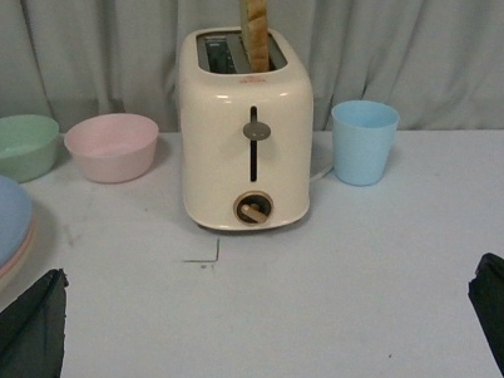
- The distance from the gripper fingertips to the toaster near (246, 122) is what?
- About 35.1 centimeters straight-line.
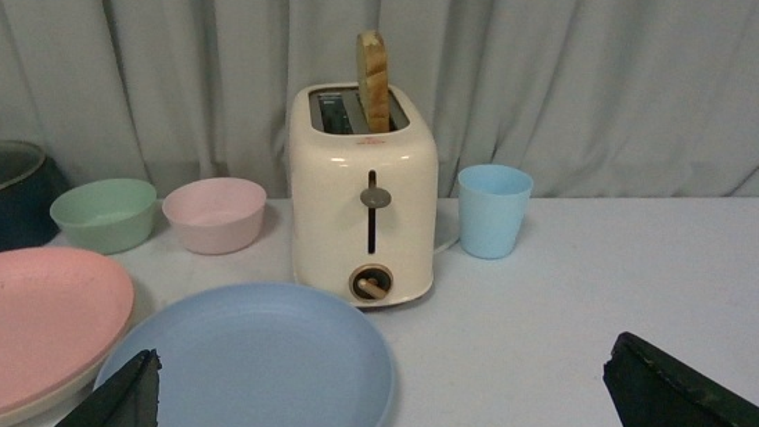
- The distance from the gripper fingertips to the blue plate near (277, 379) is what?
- About 35.6 centimeters straight-line.
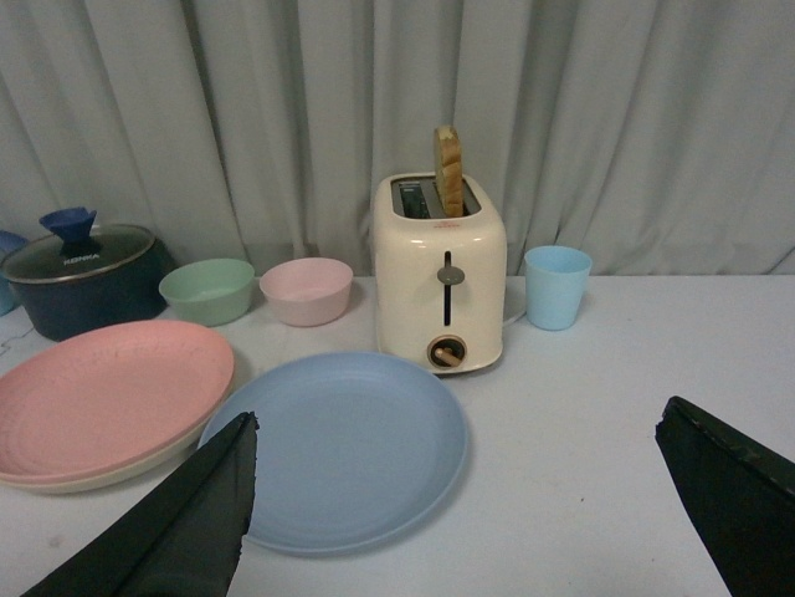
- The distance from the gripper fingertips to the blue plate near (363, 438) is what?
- About 35.6 centimeters straight-line.
